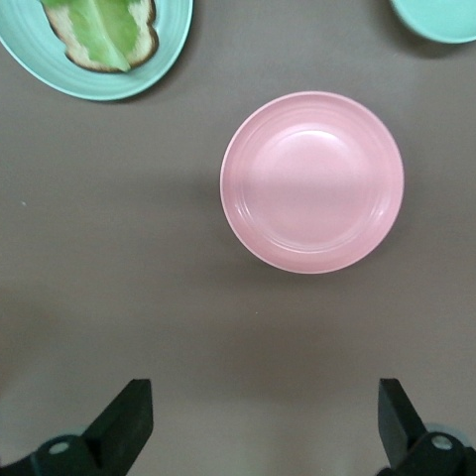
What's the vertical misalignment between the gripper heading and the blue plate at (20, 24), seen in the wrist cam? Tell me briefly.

Looks like 25.5 cm up.

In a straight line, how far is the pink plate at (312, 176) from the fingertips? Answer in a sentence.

The pink plate at (312, 176) is 29.8 cm away.

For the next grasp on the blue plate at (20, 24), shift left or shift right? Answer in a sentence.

That's left.

